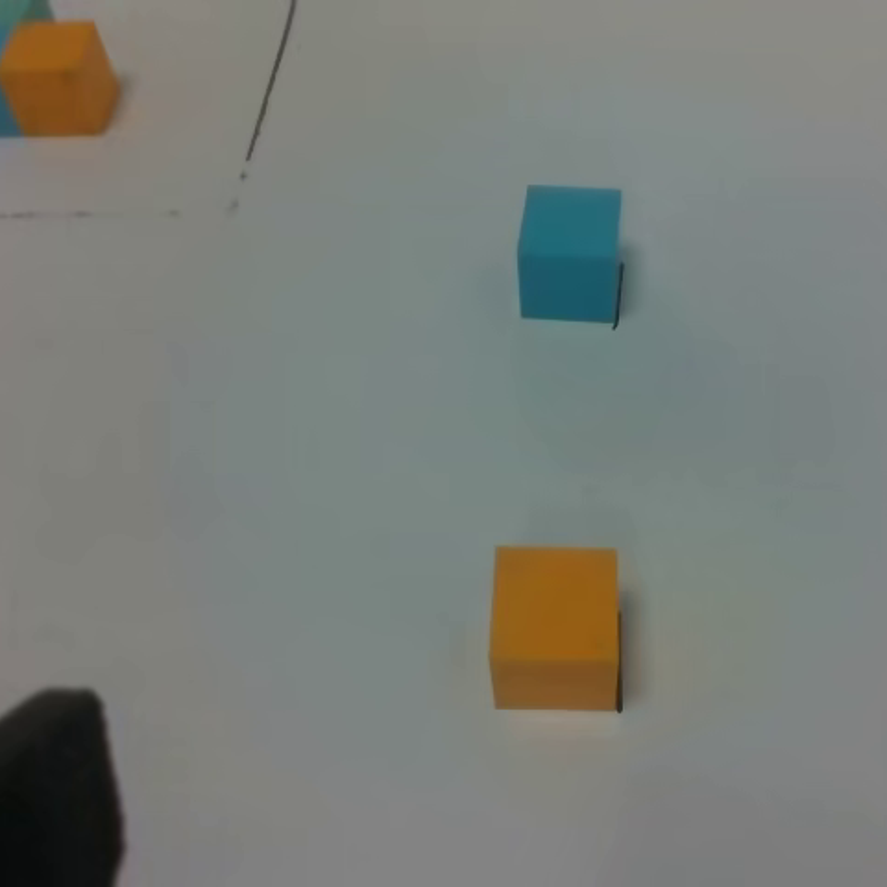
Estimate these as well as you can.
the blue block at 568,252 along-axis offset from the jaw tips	36 cm
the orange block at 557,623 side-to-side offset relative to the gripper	2 cm right
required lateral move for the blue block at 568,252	right
